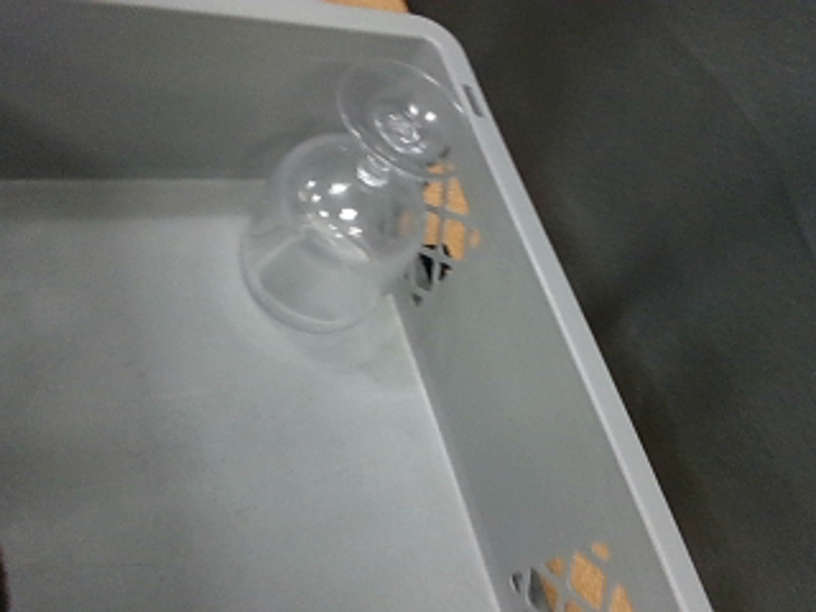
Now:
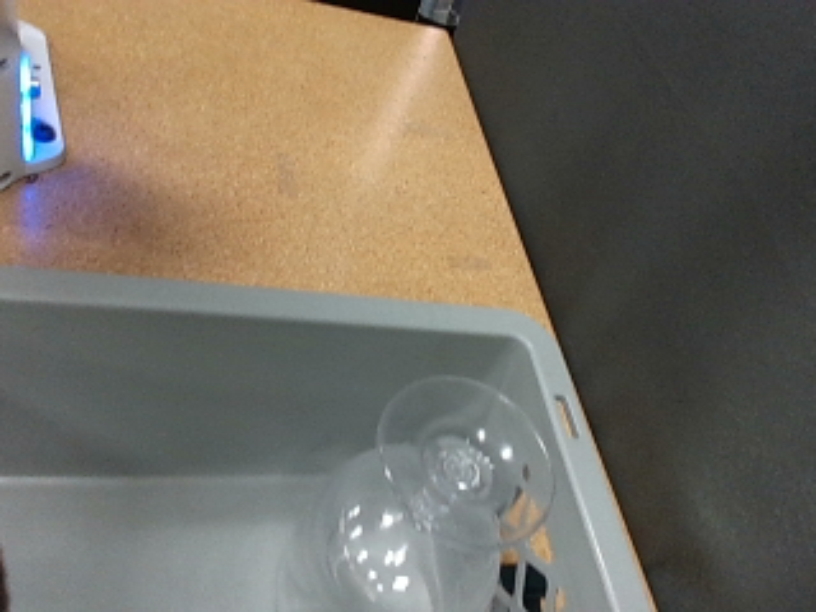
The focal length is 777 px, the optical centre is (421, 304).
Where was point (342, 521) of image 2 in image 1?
[301, 192]
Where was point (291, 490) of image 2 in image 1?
[236, 191]
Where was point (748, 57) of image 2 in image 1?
out of view
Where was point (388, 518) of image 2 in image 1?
[340, 183]
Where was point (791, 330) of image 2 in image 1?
[640, 37]
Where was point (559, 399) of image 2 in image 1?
[467, 87]
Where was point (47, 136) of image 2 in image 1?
out of view
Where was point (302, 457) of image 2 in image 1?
[244, 161]
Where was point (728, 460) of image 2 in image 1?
[587, 155]
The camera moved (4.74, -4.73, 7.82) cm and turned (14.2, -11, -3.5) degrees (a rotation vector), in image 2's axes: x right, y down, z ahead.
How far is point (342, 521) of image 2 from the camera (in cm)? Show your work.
In image 1: (301, 192)
Lens distortion: small
Without the rotation = (301, 192) rotated by (-14.2, 11, 3.5) degrees = (453, 384)
Parallax in y = 384 - 521 = -137 px
Pixels from centre = 384 - 304 = 80 px
Depth = (focal length × move down - pixels from centre × move ahead) / parallax = (777 × (-4.73) - 80 × 7.82) / (-137) = (-3675.21 - 625.6) / (-137) = -4300.81 / (-137) = 31.4 cm
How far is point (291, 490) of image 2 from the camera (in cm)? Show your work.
In image 1: (236, 191)
Lens distortion: small
Without the rotation = (236, 191) rotated by (-14.2, 11, 3.5) degrees = (391, 379)
Parallax in y = 379 - 490 = -111 px
Pixels from centre = 379 - 304 = 75 px
Depth = (focal length × move down - pixels from centre × move ahead) / parallax = (777 × (-4.73) - 75 × 7.82) / (-111) = (-3675.21 - 586.5) / (-111) = -4261.71 / (-111) = 38.4 cm
